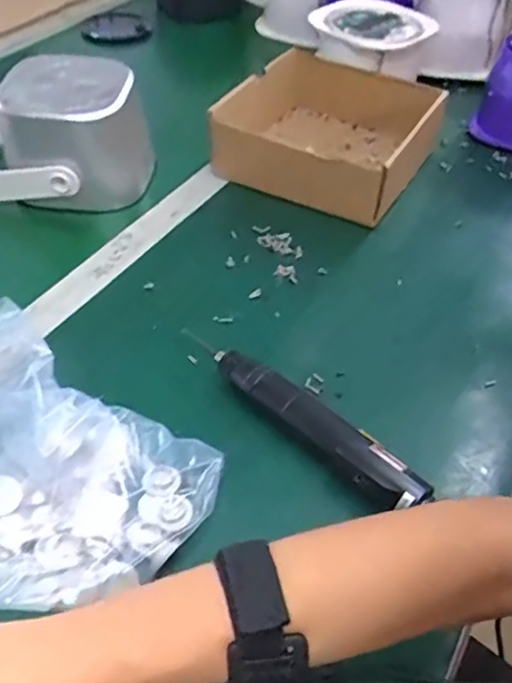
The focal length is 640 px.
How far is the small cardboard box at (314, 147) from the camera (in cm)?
72.4
